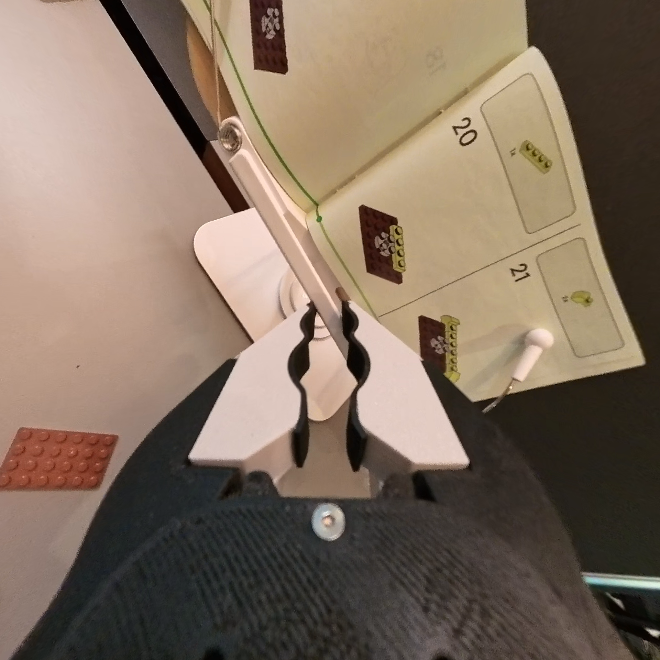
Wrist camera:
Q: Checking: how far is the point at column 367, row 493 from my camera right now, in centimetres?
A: about 31.1 cm
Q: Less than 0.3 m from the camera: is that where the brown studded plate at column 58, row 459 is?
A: yes
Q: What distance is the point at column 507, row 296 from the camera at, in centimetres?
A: about 12.7 cm
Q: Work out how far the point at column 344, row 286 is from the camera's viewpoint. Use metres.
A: about 0.144 m
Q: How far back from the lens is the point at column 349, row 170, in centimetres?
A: about 12.8 cm
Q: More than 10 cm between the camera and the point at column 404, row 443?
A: no
